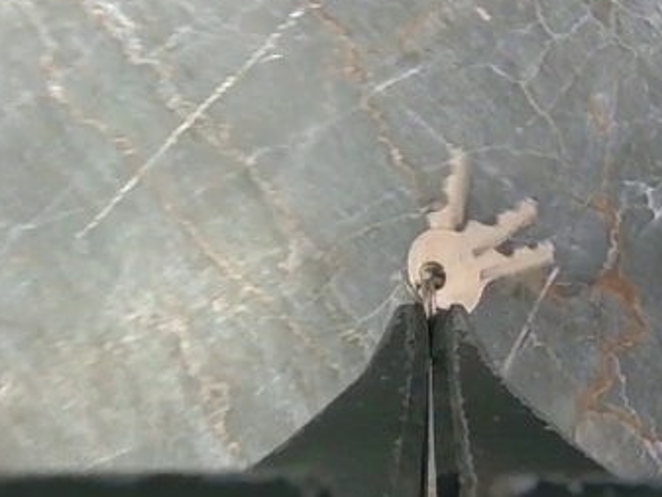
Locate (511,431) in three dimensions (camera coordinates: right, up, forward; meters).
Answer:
(0.019, -0.019, 0.088)

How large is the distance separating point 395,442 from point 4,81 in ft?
0.378

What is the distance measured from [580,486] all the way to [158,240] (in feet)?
0.474

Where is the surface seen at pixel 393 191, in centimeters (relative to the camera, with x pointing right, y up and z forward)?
(1.3, 1.1, 16.5)

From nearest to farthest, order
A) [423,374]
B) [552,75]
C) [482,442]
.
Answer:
[482,442], [423,374], [552,75]

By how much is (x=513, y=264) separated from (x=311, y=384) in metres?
0.048

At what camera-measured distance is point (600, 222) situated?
163mm

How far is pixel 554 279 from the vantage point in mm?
167

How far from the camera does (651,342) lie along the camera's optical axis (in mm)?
168

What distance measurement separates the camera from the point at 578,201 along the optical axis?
0.163 metres

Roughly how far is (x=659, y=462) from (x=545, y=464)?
0.363 feet

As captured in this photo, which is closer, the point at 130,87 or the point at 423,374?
the point at 423,374

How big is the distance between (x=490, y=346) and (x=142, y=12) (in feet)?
0.304

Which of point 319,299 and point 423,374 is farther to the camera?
point 319,299

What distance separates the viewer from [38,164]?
169 mm

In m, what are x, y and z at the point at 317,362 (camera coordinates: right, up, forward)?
(-0.002, -0.023, 0.174)

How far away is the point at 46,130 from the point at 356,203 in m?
0.060

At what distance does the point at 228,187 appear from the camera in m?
0.167

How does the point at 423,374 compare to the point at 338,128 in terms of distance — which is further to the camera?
the point at 338,128

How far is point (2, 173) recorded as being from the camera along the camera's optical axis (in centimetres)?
17.0

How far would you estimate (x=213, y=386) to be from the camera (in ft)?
0.582

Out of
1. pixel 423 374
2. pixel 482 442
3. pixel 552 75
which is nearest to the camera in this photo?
pixel 482 442

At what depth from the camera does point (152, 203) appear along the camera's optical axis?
0.169 m
